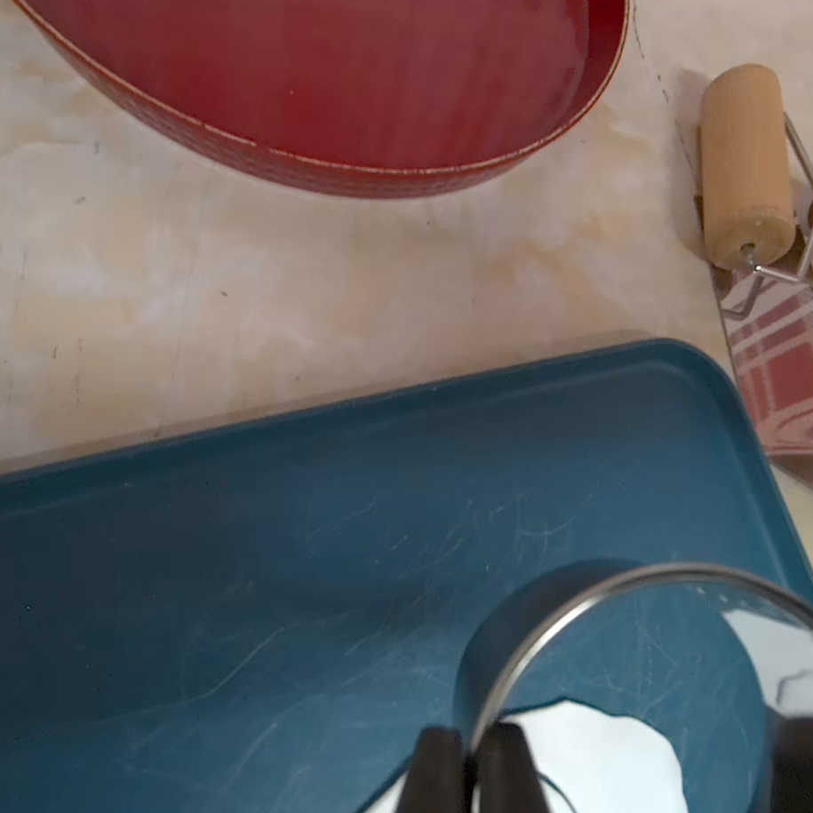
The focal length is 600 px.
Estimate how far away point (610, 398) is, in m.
0.259
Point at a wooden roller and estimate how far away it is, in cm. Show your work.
Position in the image: (748, 220)
Opposite edges: (737, 67), (753, 266)
Size in the image = √((753 − 737)² + (266 − 67)²) = 200 px
Real size ≈ 10.1 cm
Depth = focal length × real size ÷ size in the image = 600 × 10.1 ÷ 200 = 30.3 cm
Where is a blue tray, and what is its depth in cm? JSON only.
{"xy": [19, 716], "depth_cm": 16.6}
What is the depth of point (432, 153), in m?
0.269
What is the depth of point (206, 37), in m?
0.250
